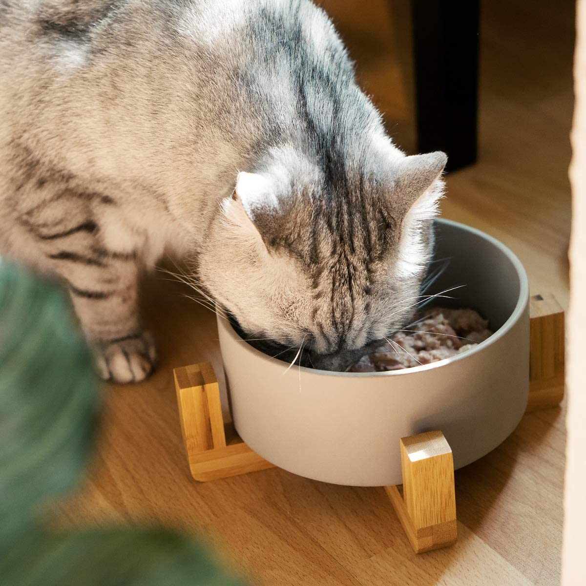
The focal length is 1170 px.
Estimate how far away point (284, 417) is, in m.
0.55
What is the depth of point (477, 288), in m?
0.64
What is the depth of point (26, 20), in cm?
61.9
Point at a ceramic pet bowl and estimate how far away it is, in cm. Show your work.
Position in the image: (393, 400)
Opposite edges: (251, 447), (527, 323)
Apparent span = √((527 − 251)² + (447 − 323)²) = 303 px
Real span ≈ 14.3 cm
Distance = focal length × real span / apparent span = 1170 × 14.3 / 303 = 55.2 cm
